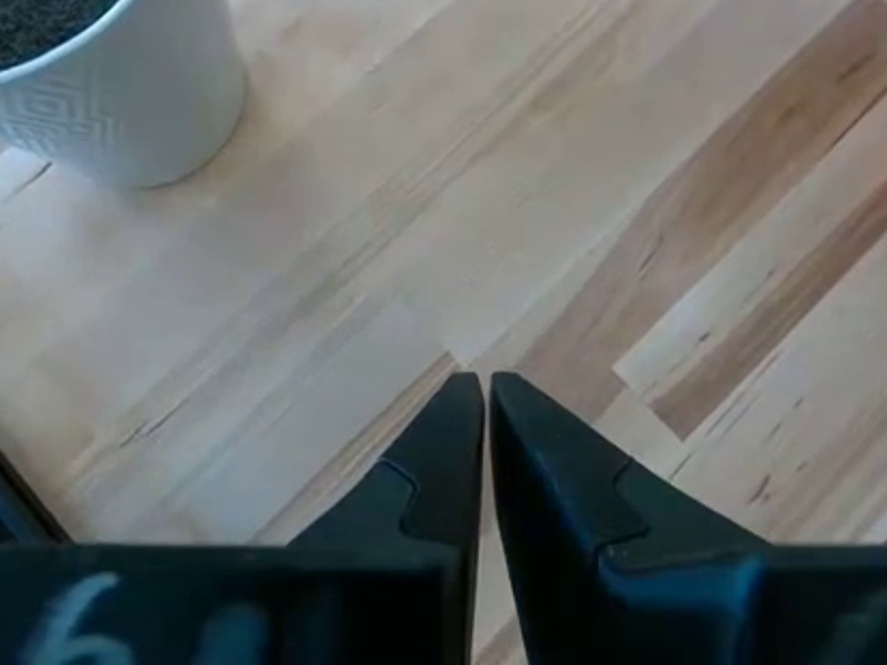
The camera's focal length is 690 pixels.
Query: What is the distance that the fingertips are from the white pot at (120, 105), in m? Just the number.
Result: 0.179
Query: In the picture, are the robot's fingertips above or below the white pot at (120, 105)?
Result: below
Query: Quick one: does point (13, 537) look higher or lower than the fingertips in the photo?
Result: lower
